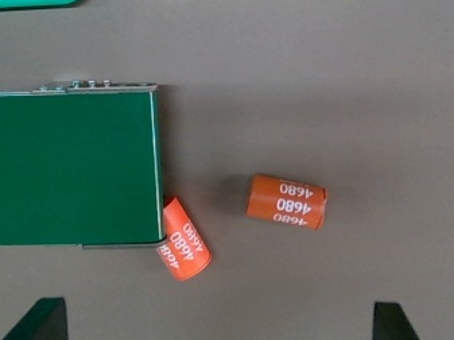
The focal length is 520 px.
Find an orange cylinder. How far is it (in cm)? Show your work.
Location: (278, 200)
Edge pixels: (251, 194), (323, 209)
Span in pixels = sqrt((323 - 251)**2 + (209 - 194)**2) = 74 px
Real span ~ 7.7 cm
Depth = focal length * real span / span in pixels = 520 * 7.7 / 74 = 54.1 cm
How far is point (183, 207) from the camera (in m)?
0.58
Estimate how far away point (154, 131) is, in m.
0.49
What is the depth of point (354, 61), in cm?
54.6
